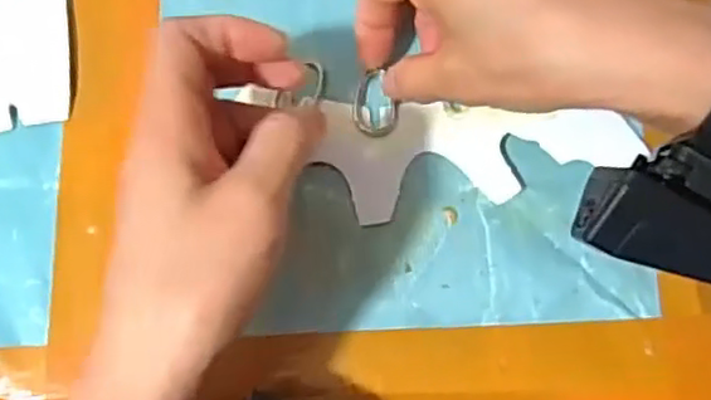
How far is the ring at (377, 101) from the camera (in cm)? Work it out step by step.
Edge pixels: (376, 69), (376, 138)
True size: about 3.2 cm
Size in pixels = 138 - 69 = 69 px
Focal length: about 790 px
Depth = focal length * true size / size in pixels = 790 * 3.2 / 69 = 36.6 cm
